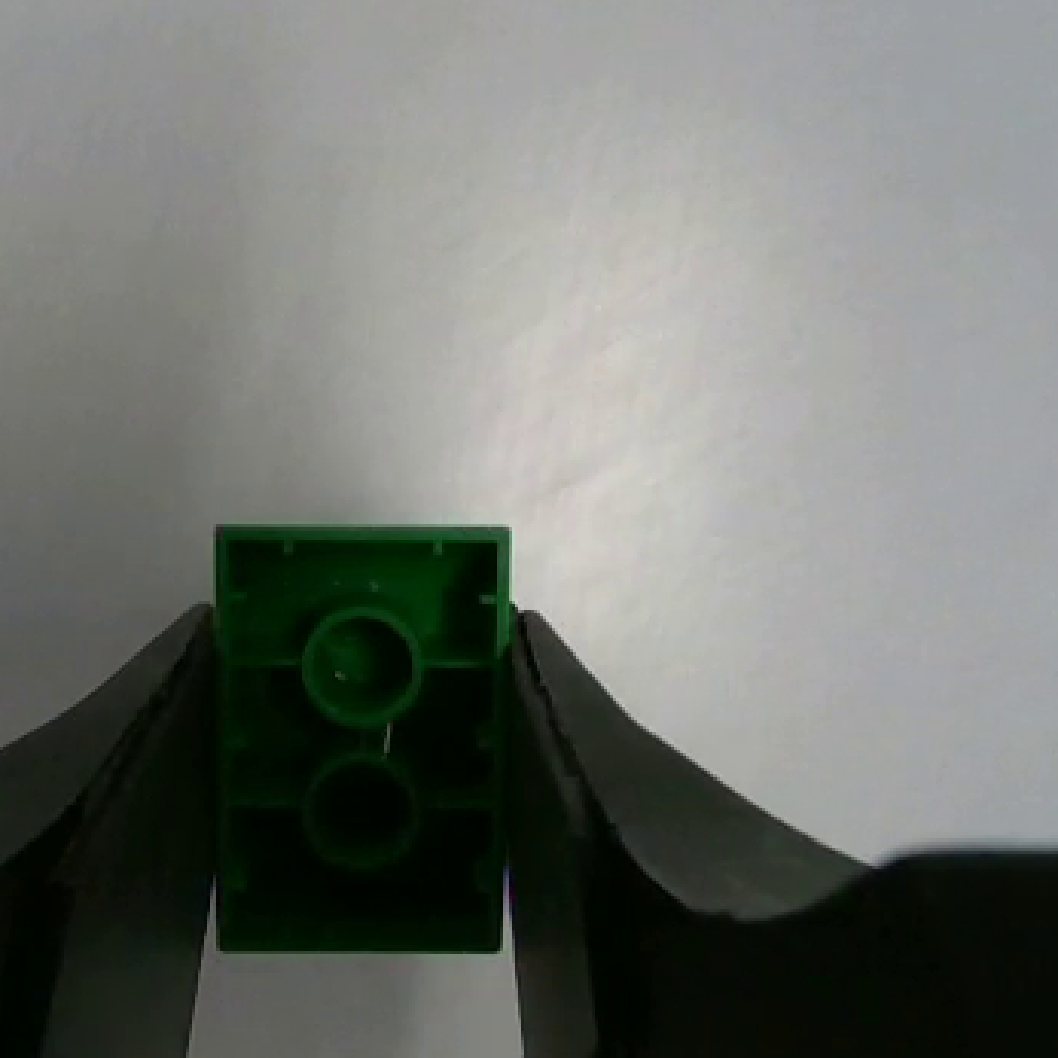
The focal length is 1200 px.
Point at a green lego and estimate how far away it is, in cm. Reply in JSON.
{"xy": [367, 708], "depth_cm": 12.6}
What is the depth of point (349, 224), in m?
0.205
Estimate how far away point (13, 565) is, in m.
0.204
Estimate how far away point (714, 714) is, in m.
0.212
